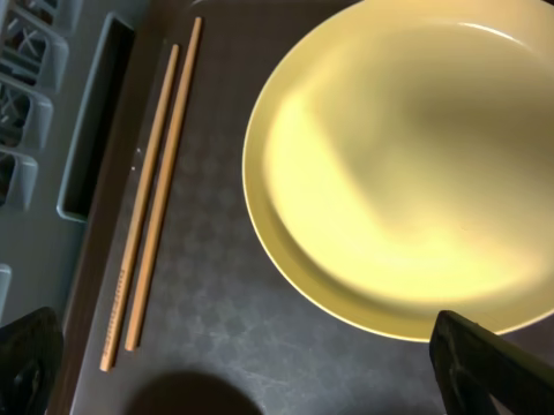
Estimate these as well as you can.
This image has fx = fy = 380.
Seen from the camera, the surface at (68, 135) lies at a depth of 242 millimetres.
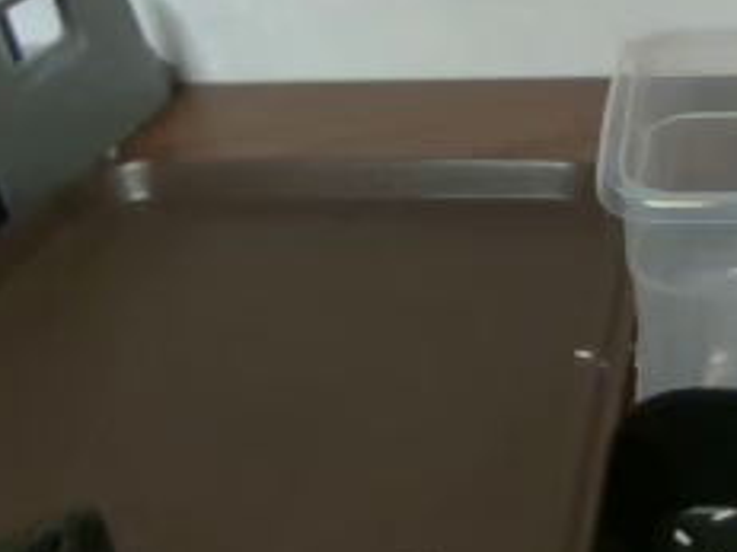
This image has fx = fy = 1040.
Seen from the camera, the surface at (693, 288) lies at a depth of 280 millimetres.
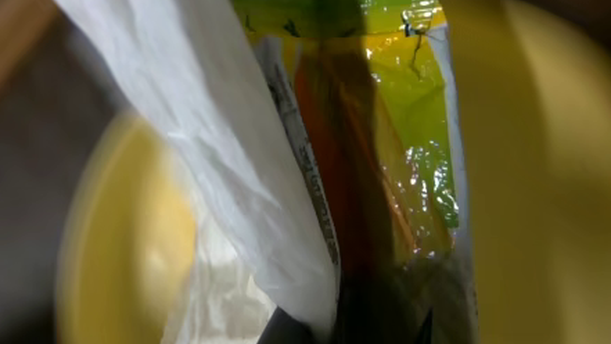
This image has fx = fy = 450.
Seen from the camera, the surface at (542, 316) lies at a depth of 132 millimetres.
